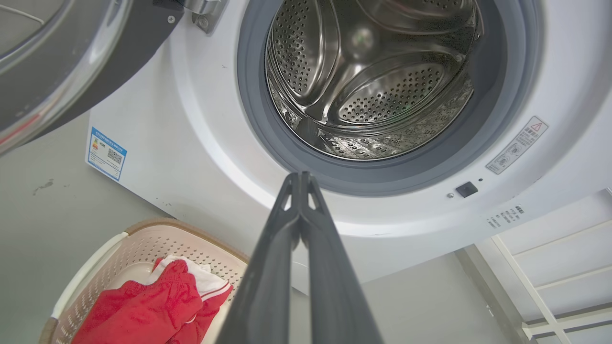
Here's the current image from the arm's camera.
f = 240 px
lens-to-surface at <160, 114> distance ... 14 inches
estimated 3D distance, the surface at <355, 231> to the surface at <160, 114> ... 15 inches
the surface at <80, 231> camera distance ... 17 inches
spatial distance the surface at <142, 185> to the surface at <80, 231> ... 5 inches
